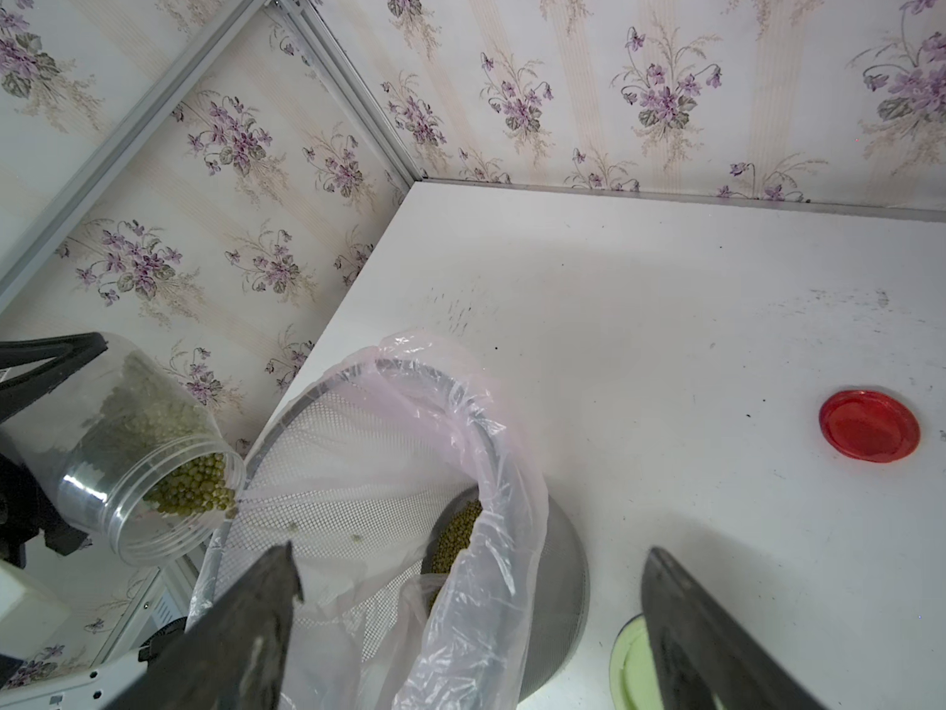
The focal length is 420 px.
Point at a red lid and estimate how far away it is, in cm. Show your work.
Position in the image: (869, 424)
Edge pixels: (863, 460), (876, 391)
Size in the image = sqrt((876 - 863)^2 + (460 - 391)^2) = 70 px
Actual size ≈ 6.2 cm
Depth = focal length * actual size / size in the image = 420 * 6.2 / 70 = 37.2 cm
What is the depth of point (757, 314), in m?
0.47
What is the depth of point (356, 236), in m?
0.88
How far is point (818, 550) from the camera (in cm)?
36.1
